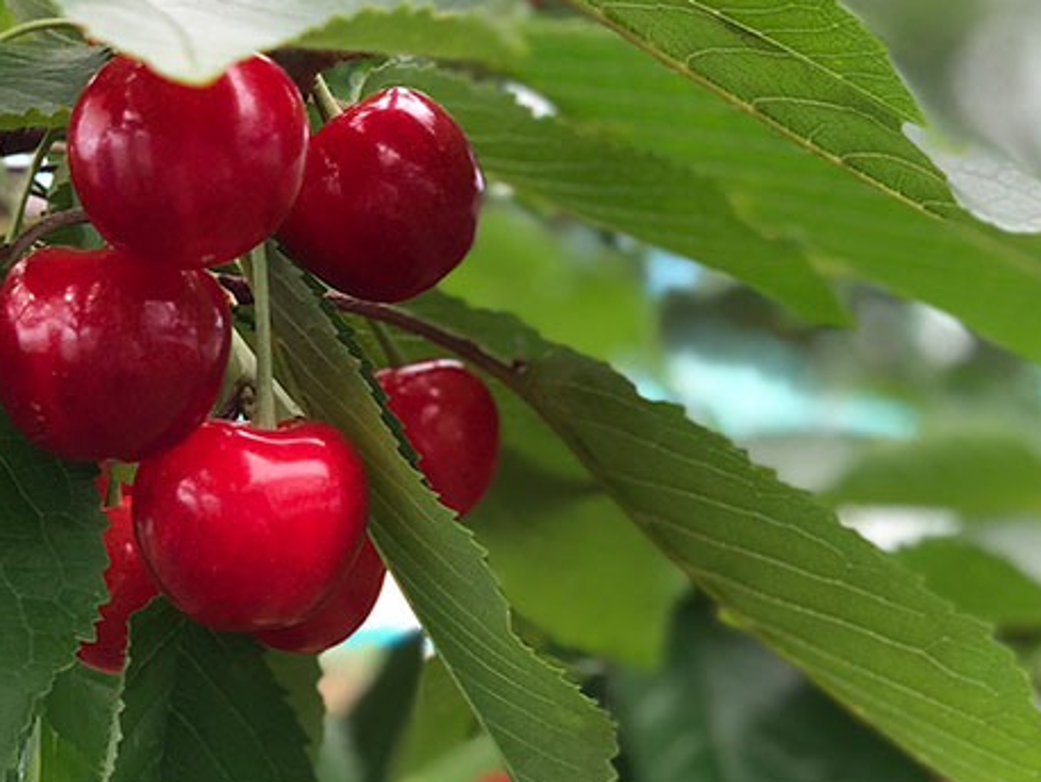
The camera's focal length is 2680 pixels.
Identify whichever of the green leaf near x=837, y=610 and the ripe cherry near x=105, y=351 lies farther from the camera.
the green leaf
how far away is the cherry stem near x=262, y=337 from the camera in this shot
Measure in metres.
0.260 metres
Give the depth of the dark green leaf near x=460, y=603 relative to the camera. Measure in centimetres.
24.9 centimetres
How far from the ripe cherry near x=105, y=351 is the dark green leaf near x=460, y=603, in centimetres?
4.0 centimetres
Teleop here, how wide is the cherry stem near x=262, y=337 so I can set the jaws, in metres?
0.002 metres
